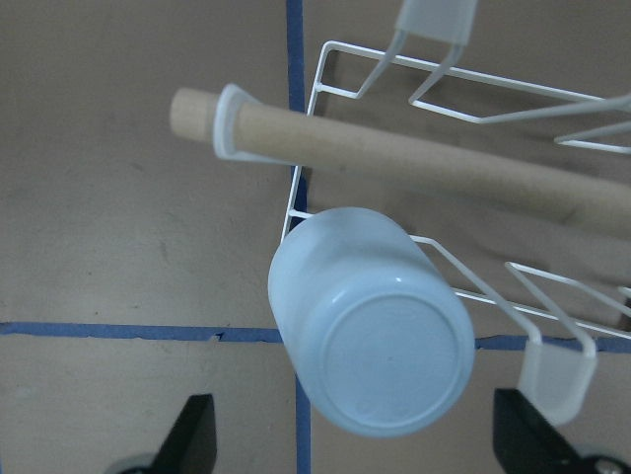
Question: To line the hand up with the wooden dowel at [394, 148], how far left or right, and how far up or down?
Answer: Right by 0.8 centimetres, then up by 8.5 centimetres

